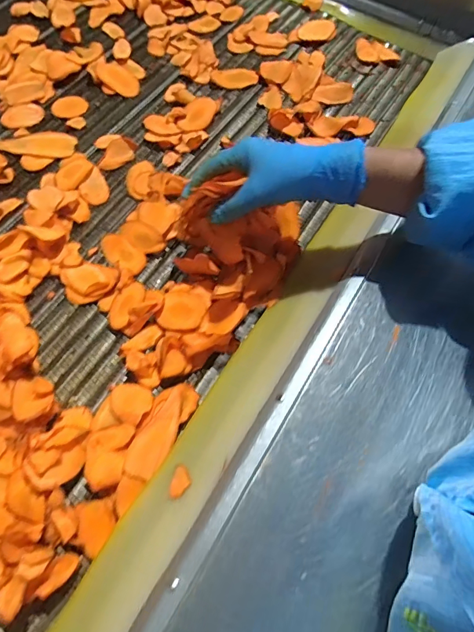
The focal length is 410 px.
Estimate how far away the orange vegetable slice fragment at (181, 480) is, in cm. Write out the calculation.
Opposite edges: (184, 466), (172, 499)
Real size ~ 3.0 cm
Size in the image = sqrt((184 - 172)**2 + (499 - 466)**2) = 35 px
Distance = focal length * real size / size in the image = 410 * 3.0 / 35 = 35.1 cm
